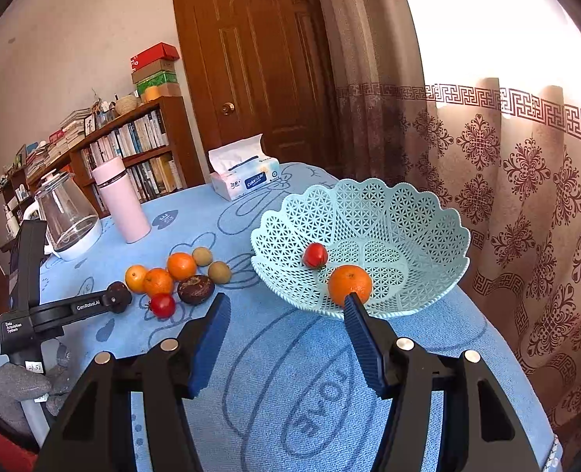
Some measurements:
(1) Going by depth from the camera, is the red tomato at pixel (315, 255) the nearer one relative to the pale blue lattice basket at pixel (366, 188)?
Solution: Yep.
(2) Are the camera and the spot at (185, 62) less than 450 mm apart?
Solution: Nope.
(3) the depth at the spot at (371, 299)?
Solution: 214 mm or so.
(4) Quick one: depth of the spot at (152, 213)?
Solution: Maybe 489 mm.
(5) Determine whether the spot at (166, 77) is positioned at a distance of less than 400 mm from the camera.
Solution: Nope.
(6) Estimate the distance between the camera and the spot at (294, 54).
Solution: 1017 mm or so.
